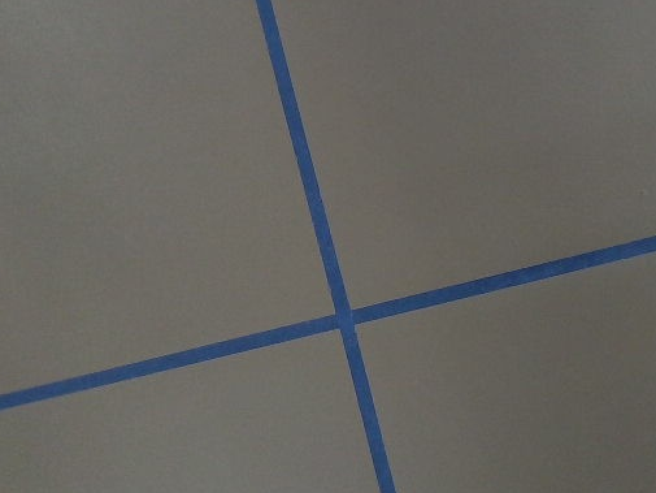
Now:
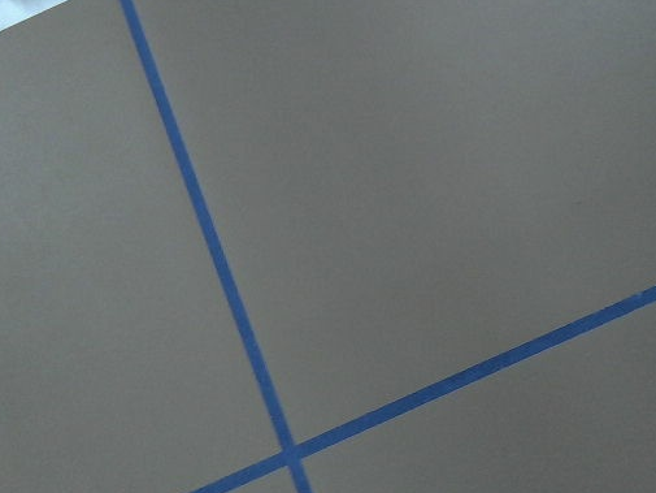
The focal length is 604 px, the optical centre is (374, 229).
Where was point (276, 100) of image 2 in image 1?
out of view
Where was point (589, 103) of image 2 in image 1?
out of view
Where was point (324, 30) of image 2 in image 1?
out of view
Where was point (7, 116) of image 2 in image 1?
out of view
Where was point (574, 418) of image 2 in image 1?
out of view
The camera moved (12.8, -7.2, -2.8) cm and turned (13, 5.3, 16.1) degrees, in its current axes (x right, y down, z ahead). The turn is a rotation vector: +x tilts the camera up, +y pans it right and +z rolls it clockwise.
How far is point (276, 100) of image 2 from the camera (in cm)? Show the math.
Same point in image 1: out of view, so can't triangulate
Estimated depth ≈ 45.3 cm
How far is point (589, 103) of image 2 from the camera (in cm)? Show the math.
Same point in image 1: out of view, so can't triangulate
Estimated depth ≈ 45.5 cm
